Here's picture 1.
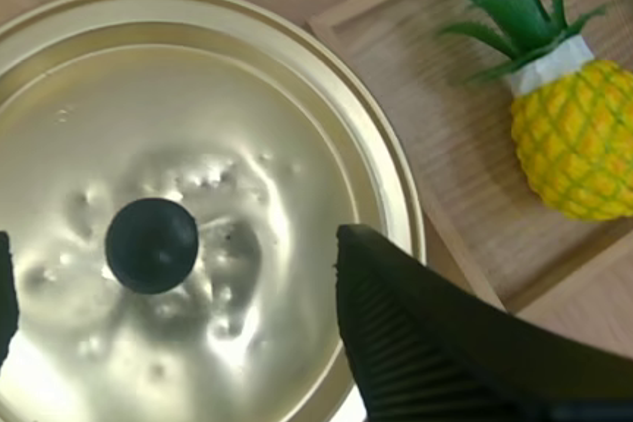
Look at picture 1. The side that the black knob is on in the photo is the left.
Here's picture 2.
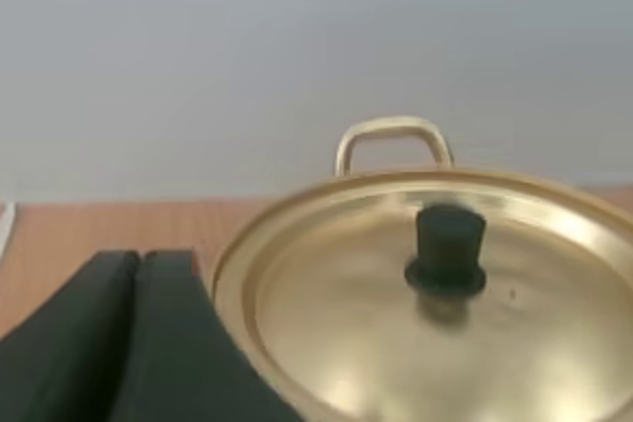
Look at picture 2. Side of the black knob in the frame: right.
